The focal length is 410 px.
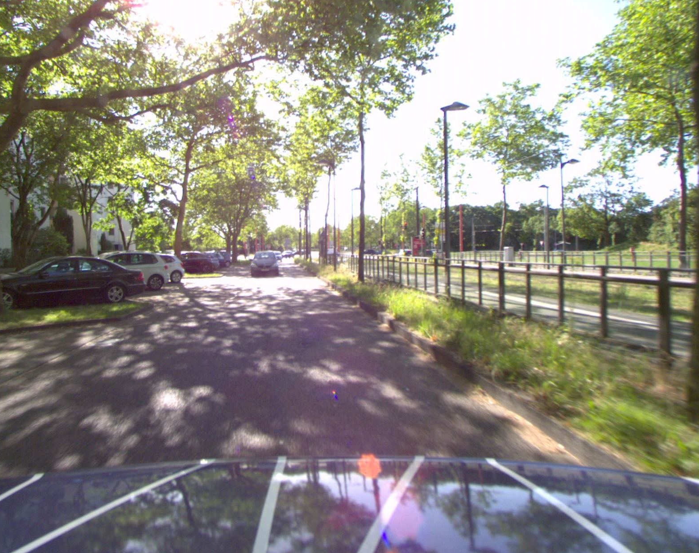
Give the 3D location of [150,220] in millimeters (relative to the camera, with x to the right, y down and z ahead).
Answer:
(-24056, -6614, 45262)

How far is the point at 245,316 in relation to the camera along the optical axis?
10237 millimetres

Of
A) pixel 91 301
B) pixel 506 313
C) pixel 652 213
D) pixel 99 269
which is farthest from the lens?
pixel 652 213

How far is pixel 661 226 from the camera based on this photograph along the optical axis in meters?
48.3

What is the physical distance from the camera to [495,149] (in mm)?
27497

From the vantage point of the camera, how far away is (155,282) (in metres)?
15.2

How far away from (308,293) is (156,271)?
20.3 ft

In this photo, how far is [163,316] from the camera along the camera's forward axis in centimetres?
1019

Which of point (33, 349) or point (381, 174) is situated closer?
point (33, 349)

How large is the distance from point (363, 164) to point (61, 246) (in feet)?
117

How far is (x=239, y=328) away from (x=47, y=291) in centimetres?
555

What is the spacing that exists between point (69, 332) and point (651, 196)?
59.4 metres

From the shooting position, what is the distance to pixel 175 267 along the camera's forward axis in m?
19.0

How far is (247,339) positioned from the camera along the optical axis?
7.61 m

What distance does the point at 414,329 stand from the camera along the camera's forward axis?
745cm

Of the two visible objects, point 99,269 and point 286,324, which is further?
point 99,269

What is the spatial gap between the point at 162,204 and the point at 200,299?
3114 centimetres

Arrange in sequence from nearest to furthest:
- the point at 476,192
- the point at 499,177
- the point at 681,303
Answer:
1. the point at 681,303
2. the point at 499,177
3. the point at 476,192

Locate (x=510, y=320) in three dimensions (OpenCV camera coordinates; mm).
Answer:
(2778, 760, 7926)

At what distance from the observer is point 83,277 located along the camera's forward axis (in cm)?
1028

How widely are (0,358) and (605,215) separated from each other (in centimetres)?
6597

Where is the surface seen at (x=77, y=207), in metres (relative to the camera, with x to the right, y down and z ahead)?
(-28.07, -7.01, 37.50)

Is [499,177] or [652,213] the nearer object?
[499,177]
